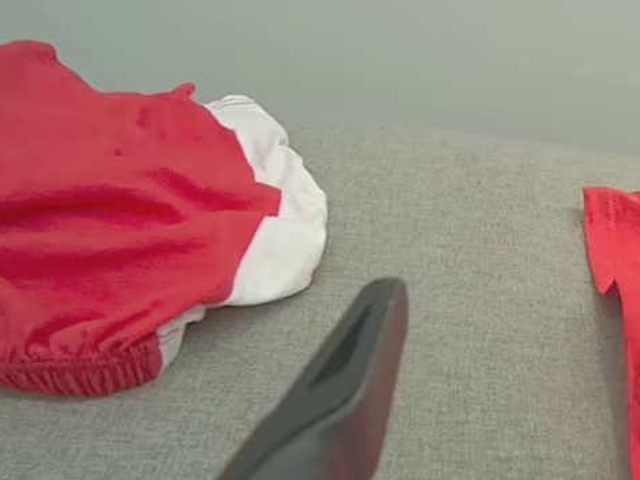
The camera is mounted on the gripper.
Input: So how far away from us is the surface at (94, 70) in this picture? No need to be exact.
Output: Approx. 32 in
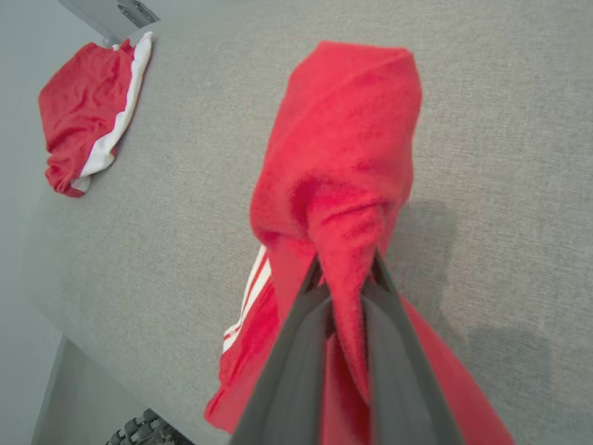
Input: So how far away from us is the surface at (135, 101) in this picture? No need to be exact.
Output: Approx. 17 in
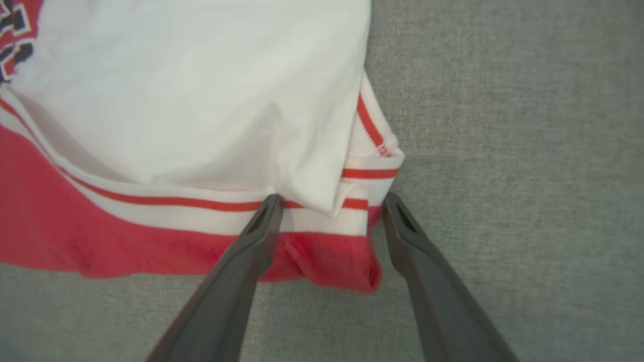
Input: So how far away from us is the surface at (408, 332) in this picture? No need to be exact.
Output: Approx. 4 in
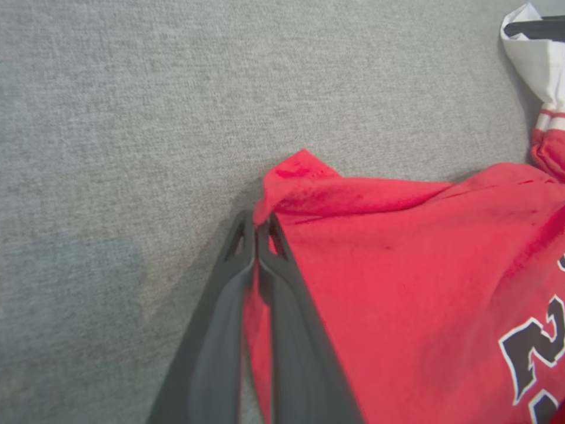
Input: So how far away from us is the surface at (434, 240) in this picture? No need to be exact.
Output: Approx. 6 in
